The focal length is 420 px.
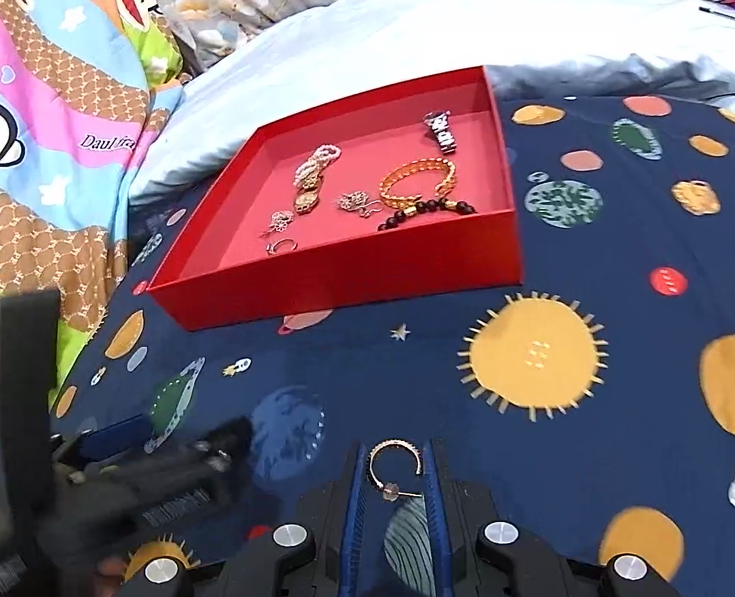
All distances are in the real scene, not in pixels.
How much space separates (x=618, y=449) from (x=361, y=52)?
1.922ft

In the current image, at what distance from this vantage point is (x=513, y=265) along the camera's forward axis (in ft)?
0.672

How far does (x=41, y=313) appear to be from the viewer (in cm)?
12.0

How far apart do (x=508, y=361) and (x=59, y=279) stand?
1.723ft

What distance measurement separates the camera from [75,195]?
513mm

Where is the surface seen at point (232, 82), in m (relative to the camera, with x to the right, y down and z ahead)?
(-0.261, -0.420, 0.711)

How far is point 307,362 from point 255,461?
6.2cm

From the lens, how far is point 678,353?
0.512 feet

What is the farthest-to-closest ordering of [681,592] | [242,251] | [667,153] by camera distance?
[242,251], [667,153], [681,592]

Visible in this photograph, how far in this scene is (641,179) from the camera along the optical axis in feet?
0.783

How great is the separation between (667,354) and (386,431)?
0.455ft

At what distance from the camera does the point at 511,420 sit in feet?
0.554

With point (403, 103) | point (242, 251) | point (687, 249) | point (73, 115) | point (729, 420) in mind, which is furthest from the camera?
point (73, 115)

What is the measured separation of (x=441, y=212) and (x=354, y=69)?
1.039ft

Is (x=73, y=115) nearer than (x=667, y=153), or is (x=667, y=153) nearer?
(x=667, y=153)

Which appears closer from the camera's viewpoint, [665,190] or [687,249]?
[687,249]

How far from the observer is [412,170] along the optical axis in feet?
1.074

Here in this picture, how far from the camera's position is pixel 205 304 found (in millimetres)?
267

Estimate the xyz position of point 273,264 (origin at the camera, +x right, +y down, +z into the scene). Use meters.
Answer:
(-0.052, -0.020, 0.229)

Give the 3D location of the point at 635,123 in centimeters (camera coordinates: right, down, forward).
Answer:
(22.4, -15.9, 28.8)

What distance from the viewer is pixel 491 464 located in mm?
160

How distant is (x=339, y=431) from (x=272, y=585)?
0.456 feet

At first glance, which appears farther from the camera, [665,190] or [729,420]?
[665,190]
